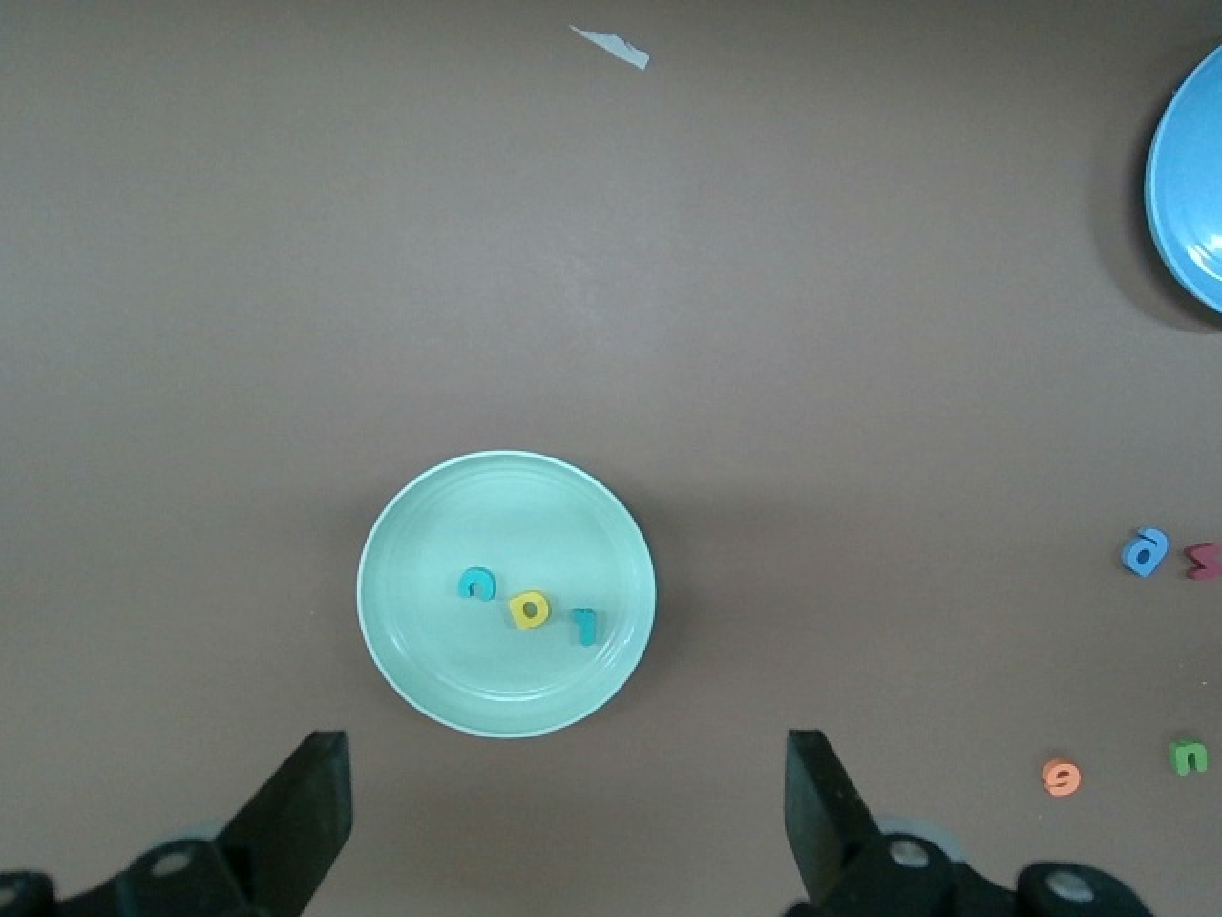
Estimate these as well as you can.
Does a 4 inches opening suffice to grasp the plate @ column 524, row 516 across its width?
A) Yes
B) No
B
